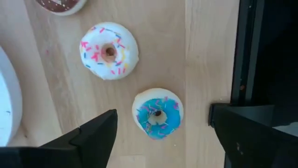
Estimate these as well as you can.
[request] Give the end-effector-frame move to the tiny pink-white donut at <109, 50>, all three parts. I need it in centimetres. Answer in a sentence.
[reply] Your fingertips get to the tiny pink-white donut at <109, 50> if you move the hand 4.6 centimetres left, 3.9 centimetres up and 3.9 centimetres forward.
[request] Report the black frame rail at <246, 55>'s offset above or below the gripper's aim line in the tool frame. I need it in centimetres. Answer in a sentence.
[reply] The vertical component of the black frame rail at <246, 55>'s offset from the gripper axis, in the wrist image, is 3.4 centimetres up.
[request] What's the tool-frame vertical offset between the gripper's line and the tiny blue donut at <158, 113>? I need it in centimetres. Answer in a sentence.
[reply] According to the wrist camera, the tiny blue donut at <158, 113> sits relative to the claw's center line at 2.1 centimetres down.
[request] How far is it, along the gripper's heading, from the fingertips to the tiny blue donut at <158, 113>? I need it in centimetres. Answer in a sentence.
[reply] Counting only the direction the gripper points, the tiny blue donut at <158, 113> is ahead of the jaw tips by 3.4 centimetres.
